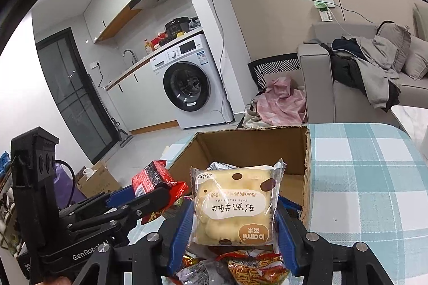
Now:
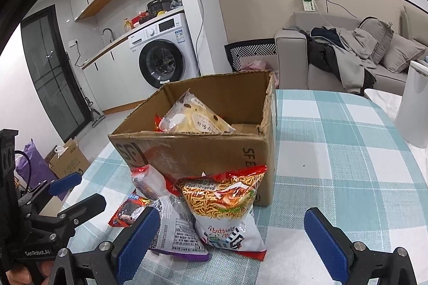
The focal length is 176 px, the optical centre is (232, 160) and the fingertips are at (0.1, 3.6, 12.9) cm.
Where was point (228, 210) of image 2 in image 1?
[268, 284]
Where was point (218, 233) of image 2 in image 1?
out of view
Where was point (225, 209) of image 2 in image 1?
[266, 284]
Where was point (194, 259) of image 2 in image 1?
out of view
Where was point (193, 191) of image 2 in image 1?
[238, 267]
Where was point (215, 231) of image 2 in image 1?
out of view
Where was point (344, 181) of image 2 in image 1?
[371, 234]
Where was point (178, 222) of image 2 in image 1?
out of view
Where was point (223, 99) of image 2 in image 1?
[260, 153]
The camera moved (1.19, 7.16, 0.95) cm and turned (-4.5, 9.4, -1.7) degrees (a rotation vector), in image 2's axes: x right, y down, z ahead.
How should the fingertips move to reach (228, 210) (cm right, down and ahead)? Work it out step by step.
Same point in image 1: (268, 284)
Lens distortion: too large to triangulate
Estimated depth ≈ 14.5 cm
Right of the camera = (x − centre x) × depth / focal length = (228 − 232) × 14.5 / 176 = -0.3 cm
Down from the camera = (y − centre y) × depth / focal length = (210 − 160) × 14.5 / 176 = 4.1 cm
From the fingertips = (right, down, depth) − fingertips = (-0.3, 4.1, 14.5) − (0.1, 3.6, 12.9) = (-0.4, 0.5, 1.6) cm
Would closing now pinch that exact spot? maybe
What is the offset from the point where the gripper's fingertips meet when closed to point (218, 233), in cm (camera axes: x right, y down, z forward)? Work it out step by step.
Same point in image 1: out of view, so can't triangulate
Estimated depth ≈ 15.0 cm
Right of the camera ≈ -1.2 cm
Down from the camera ≈ 6.7 cm
From the fingertips = (right, down, depth) − fingertips = (-1.2, 6.7, 15.0) − (0.1, 3.6, 12.9) = (-1.3, 3.1, 2.1) cm
Would closing now pinch that exact spot? no
